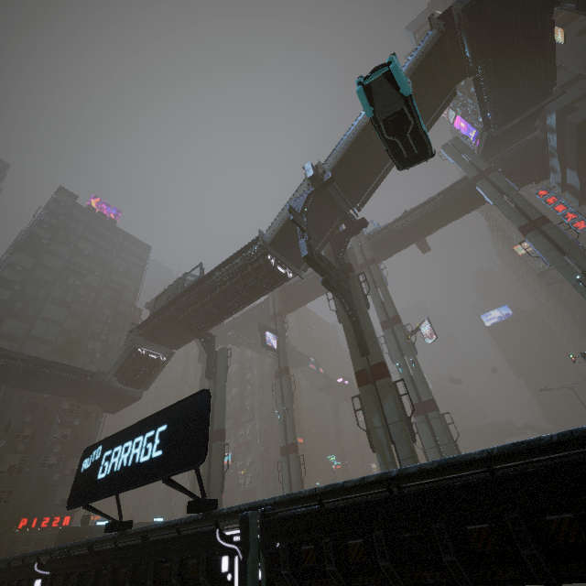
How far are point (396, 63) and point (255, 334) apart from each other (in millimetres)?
49666

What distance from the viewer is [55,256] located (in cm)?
4569

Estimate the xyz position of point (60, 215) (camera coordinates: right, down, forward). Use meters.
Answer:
(-38.05, -12.68, 48.03)

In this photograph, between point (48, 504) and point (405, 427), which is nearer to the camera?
point (405, 427)

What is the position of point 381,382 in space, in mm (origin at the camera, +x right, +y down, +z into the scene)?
(5461, 5518, 18109)

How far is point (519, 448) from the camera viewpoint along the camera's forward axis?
4.94 meters

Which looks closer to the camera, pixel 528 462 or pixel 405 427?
pixel 528 462

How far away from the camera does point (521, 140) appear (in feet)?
107

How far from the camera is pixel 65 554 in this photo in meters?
13.3

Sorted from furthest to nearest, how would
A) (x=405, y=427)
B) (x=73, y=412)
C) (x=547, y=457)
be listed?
1. (x=73, y=412)
2. (x=405, y=427)
3. (x=547, y=457)

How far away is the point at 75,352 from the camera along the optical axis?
137 feet

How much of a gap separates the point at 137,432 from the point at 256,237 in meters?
16.6

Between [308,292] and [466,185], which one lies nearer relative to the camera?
[466,185]

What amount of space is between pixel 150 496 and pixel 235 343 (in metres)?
49.5

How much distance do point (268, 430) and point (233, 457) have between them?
11.9 meters

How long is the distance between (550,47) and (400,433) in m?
31.7

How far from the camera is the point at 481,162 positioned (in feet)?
110

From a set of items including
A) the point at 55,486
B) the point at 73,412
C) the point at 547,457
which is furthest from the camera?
the point at 73,412

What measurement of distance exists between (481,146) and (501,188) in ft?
19.2

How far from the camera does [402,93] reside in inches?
421

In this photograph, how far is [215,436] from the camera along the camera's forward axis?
25.2 m

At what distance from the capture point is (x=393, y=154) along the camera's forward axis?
12734 mm

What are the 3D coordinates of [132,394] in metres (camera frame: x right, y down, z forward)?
(-18.60, 11.71, 33.91)
